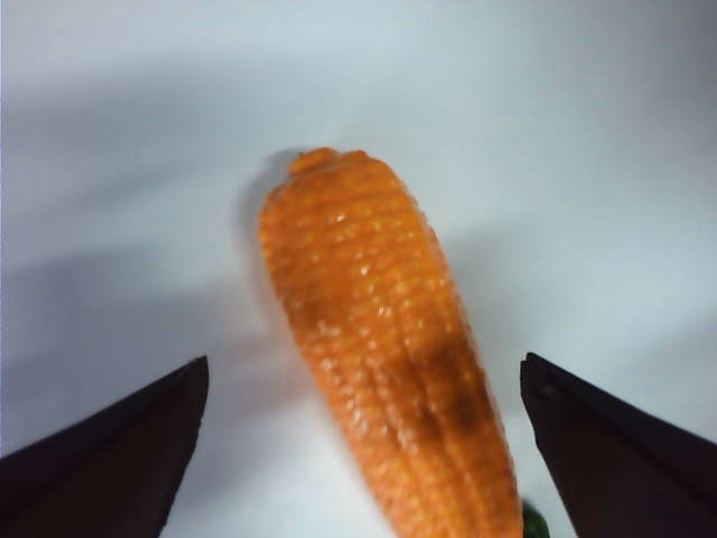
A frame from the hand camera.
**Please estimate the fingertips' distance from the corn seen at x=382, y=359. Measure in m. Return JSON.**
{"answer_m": 0.007}

